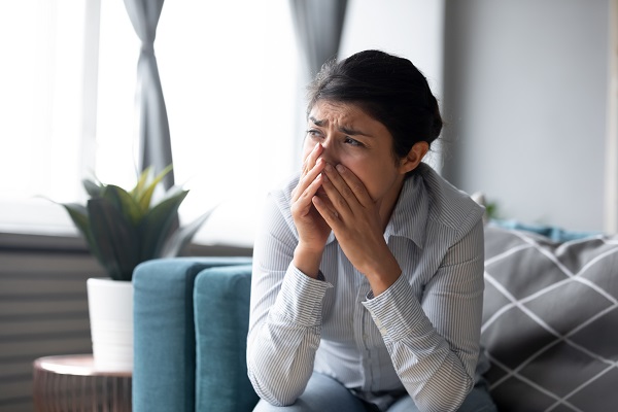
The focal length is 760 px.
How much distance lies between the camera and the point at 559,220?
13.3 feet

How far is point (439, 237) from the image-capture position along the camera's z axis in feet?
4.76

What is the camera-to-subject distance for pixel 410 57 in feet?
14.4

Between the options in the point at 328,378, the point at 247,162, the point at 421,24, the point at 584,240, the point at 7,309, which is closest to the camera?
the point at 328,378

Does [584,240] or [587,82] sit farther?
[587,82]

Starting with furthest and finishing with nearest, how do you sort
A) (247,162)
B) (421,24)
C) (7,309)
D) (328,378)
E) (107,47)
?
(421,24) > (247,162) > (107,47) > (7,309) > (328,378)

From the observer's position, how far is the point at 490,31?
14.4 feet

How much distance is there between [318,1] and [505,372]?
2269 millimetres

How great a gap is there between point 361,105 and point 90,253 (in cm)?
144

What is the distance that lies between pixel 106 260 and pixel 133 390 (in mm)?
376

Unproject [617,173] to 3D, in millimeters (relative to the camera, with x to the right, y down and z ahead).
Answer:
(1509, -159, 3734)

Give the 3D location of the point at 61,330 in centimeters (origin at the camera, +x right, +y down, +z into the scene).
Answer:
(-78, 39, 240)

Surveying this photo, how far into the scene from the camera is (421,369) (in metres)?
1.33

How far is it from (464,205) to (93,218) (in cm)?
92

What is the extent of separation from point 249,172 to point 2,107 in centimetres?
119

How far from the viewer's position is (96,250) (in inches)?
75.6

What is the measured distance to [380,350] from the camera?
148cm

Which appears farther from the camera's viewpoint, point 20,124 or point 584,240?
point 20,124

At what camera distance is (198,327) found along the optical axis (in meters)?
1.61

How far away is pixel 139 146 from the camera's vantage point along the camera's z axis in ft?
8.55

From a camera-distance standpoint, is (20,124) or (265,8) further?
(265,8)

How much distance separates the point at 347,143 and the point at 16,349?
1.41 m

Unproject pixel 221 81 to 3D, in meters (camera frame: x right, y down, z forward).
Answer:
(-0.37, -0.53, 3.29)
